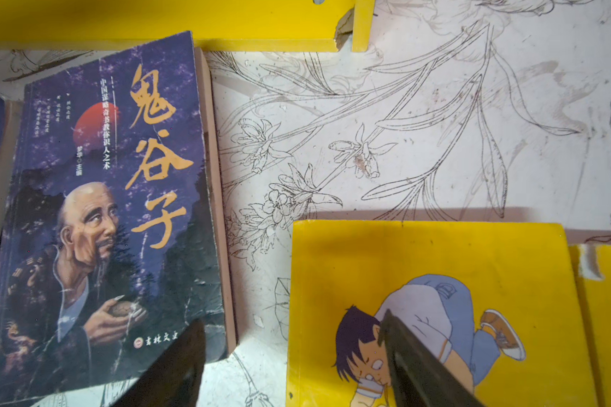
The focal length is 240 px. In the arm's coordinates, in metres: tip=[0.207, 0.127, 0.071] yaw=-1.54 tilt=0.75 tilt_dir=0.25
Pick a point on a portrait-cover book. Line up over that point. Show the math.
Portrait-cover book: at (108, 210)
Going straight down, the gripper lands at: (309, 308)
Offset right in the image ≈ -0.133 m
Offset up in the image ≈ 0.058 m
Image right, in the arm's axes = (cos(yaw), sin(yaw)) = (cos(-1.54), sin(-1.54)) = (0.031, -1.000)
Image up, in the arm's axes = (-sin(yaw), cos(yaw)) = (1.000, 0.031)
Move = offset right · image right + offset up · image up = -0.133 · (0.031, -1.000) + 0.058 · (1.000, 0.031) = (0.054, 0.135) m
Target = tip + move = (0.207, 0.127) + (0.054, 0.135) = (0.261, 0.262) m
Distance to move = √(0.054² + 0.135²) = 0.145 m
Lined up already (within 0.02 m)? 0.145 ≥ 0.02, so no
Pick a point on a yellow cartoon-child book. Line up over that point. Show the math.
Yellow cartoon-child book: at (419, 254)
Going straight down, the gripper lands at: (309, 308)
Offset right in the image ≈ 0.065 m
Offset up in the image ≈ 0.029 m
Image right, in the arm's axes = (cos(yaw), sin(yaw)) = (cos(-1.54), sin(-1.54)) = (0.031, -1.000)
Image up, in the arm's axes = (-sin(yaw), cos(yaw)) = (1.000, 0.031)
Move = offset right · image right + offset up · image up = 0.065 · (0.031, -1.000) + 0.029 · (1.000, 0.031) = (0.031, -0.064) m
Target = tip + move = (0.207, 0.127) + (0.031, -0.064) = (0.238, 0.063) m
Distance to move = √(0.031² + (-0.064)²) = 0.071 m
Lined up already (within 0.02 m)? 0.071 ≥ 0.02, so no
